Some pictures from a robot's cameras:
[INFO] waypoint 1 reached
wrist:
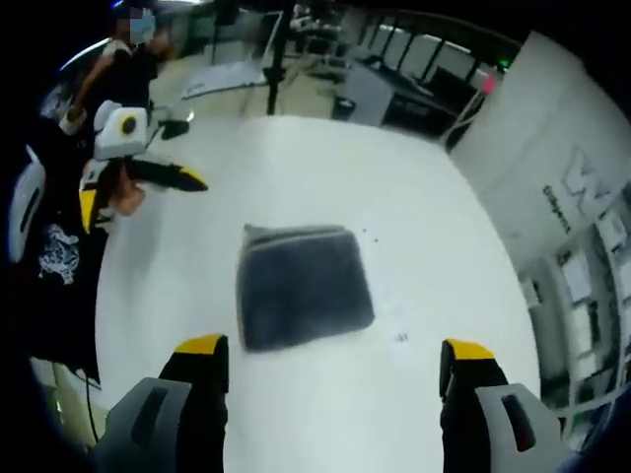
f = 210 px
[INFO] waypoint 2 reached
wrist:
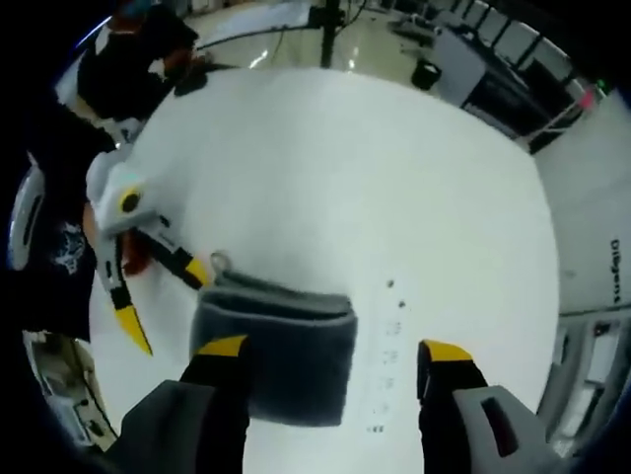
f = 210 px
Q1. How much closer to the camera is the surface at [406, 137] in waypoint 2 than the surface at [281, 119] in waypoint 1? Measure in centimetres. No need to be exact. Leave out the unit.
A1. 24

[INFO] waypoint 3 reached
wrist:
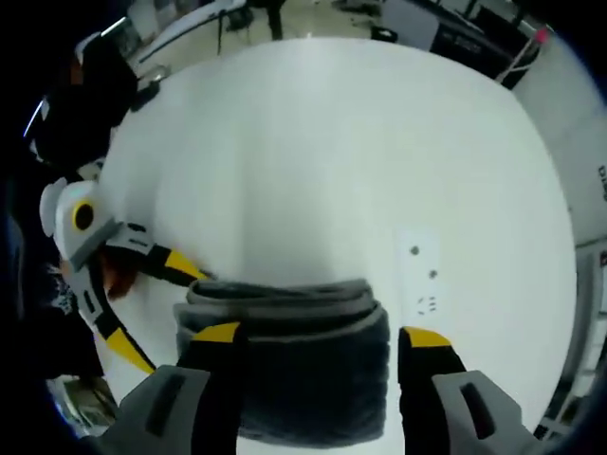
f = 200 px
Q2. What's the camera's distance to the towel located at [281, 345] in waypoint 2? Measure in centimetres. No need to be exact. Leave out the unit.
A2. 18

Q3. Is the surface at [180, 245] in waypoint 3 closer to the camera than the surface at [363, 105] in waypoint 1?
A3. Yes.

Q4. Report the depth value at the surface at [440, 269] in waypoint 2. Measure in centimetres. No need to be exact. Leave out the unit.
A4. 29

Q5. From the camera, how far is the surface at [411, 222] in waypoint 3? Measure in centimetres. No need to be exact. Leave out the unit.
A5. 20

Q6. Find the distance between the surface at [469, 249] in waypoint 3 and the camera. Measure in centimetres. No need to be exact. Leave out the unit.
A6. 20

